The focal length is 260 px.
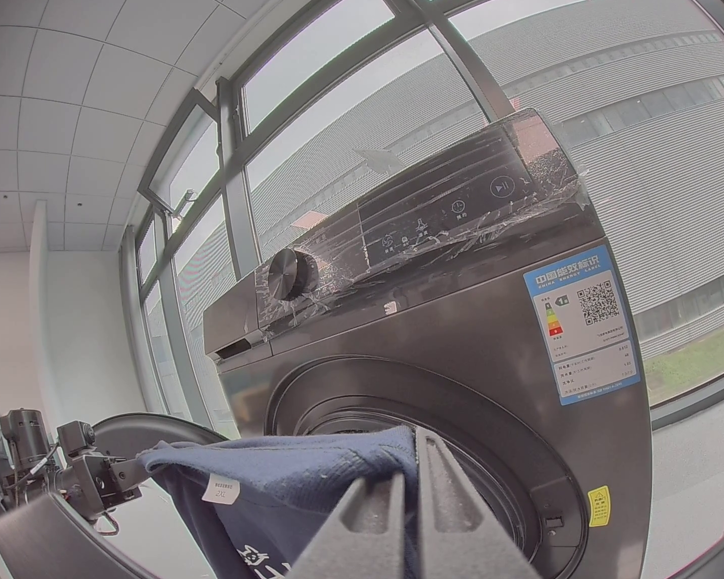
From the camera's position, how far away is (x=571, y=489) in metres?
0.150

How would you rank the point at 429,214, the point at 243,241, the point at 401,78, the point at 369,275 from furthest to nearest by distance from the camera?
1. the point at 243,241
2. the point at 401,78
3. the point at 369,275
4. the point at 429,214

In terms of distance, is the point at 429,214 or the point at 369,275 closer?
the point at 429,214

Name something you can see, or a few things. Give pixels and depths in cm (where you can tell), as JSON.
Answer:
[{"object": "machine", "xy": [484, 310], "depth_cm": 18.8}, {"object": "fabric", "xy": [303, 476]}]

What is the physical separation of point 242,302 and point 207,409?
247.2 centimetres

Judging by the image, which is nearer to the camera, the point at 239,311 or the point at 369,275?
the point at 369,275

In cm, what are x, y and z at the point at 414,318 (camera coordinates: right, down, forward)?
(4.5, 2.5, 22.2)

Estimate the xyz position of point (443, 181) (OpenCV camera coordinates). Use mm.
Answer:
(65, -90, 198)

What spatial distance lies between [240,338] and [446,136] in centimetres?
106.0

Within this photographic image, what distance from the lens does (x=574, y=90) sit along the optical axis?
24.77 inches

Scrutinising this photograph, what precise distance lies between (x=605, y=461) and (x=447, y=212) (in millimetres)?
251

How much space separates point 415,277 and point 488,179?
9.8 cm

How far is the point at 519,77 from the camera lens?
2.404ft

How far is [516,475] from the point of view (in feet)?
0.603

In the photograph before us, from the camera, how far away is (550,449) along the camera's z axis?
0.527 feet

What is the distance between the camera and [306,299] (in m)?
0.284

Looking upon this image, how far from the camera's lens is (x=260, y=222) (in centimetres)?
158.5

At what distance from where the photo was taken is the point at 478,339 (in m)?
0.192
